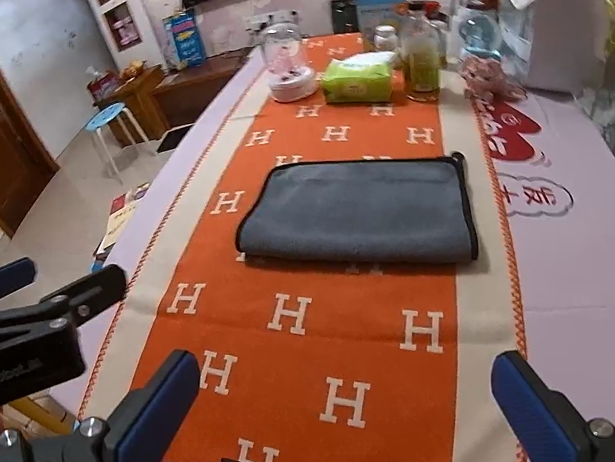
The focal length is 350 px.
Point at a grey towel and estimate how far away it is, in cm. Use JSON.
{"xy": [354, 210], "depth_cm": 46.1}
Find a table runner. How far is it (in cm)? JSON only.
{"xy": [345, 382], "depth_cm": 33.2}
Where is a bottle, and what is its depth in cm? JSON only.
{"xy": [418, 37], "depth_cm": 53.5}
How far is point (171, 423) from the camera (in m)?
0.088
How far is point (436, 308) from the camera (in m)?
0.367
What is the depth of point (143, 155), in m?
2.218
